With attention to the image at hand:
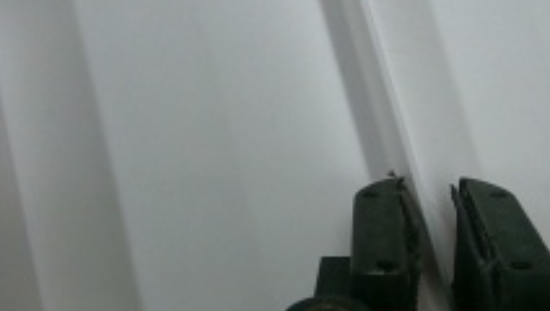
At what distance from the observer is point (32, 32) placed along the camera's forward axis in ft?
0.35

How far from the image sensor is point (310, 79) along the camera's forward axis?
0.10 meters

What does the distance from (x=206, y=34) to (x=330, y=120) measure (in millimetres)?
26

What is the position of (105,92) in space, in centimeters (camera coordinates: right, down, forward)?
(-2.8, -1.1, 10.3)

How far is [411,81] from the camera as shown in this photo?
0.320 ft

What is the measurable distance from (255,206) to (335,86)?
25mm

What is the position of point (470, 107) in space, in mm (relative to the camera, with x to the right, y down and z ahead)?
(34, -9, 96)

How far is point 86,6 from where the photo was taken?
0.11m

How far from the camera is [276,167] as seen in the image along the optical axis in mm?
98

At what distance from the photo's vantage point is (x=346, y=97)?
9.9cm

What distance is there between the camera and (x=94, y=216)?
0.10 meters

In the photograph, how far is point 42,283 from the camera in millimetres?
98

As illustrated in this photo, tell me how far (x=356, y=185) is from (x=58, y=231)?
50 millimetres

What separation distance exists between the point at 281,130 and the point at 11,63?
0.154 ft

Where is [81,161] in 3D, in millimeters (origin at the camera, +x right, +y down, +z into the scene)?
(-31, 1, 102)

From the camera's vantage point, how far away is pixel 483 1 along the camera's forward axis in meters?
0.10
